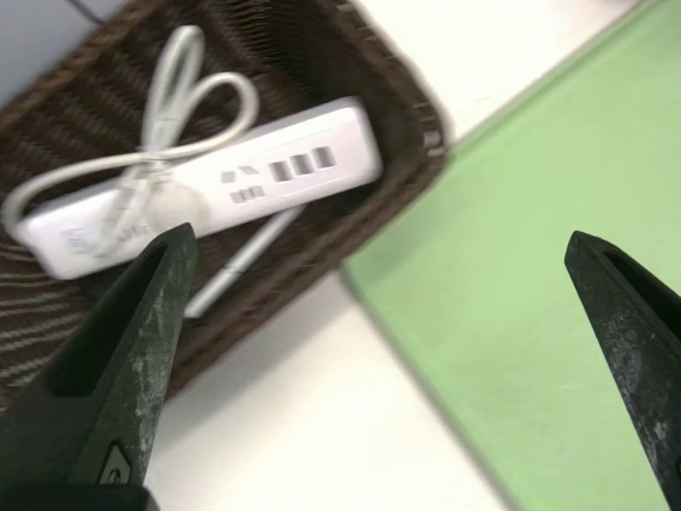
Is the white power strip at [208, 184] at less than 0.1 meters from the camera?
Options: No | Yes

No

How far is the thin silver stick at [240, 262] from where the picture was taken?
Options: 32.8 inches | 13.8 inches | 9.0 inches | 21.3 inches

13.8 inches

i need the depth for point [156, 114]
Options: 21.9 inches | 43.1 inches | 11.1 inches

11.1 inches

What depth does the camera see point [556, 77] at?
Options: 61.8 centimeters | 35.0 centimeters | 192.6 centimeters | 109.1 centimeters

35.0 centimeters

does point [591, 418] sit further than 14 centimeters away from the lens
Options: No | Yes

Yes

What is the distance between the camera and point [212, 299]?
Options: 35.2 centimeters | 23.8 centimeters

35.2 centimeters

